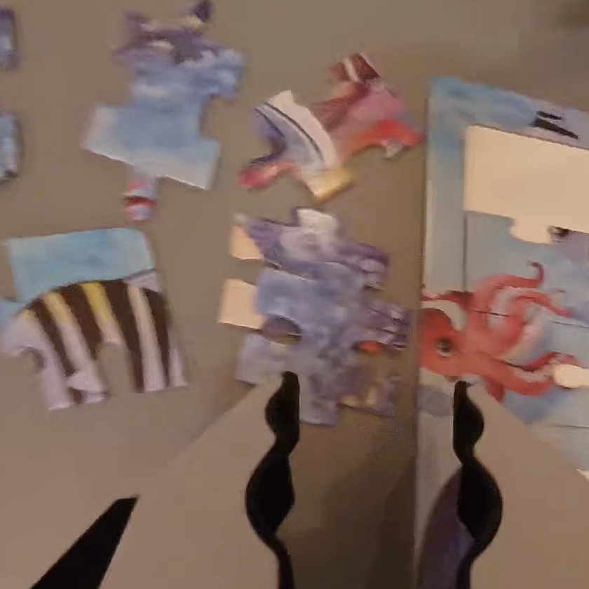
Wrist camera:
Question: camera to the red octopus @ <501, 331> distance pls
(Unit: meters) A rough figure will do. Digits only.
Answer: 0.18

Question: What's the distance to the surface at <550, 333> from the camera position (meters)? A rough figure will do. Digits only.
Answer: 0.18

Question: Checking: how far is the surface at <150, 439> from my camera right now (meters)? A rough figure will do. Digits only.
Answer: 0.15

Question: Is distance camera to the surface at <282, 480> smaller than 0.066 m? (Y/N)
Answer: N

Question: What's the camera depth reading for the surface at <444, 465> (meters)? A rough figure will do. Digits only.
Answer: 0.16

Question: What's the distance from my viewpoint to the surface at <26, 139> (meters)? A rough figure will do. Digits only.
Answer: 0.18

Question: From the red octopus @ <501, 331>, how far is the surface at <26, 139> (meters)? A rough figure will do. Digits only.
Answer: 0.15

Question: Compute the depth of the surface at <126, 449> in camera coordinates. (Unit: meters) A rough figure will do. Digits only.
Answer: 0.15

